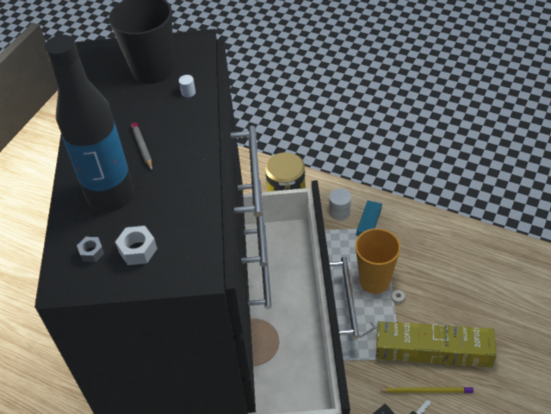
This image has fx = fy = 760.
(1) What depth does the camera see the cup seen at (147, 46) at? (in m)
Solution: 1.00 m
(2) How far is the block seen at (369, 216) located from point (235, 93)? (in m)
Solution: 1.29 m
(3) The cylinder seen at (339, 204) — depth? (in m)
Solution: 1.43 m
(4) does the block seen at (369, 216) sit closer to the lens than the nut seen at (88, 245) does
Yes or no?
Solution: no
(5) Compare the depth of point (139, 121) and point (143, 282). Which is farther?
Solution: point (139, 121)
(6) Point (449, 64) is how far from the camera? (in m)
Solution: 2.67 m
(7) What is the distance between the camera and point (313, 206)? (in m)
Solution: 1.38 m
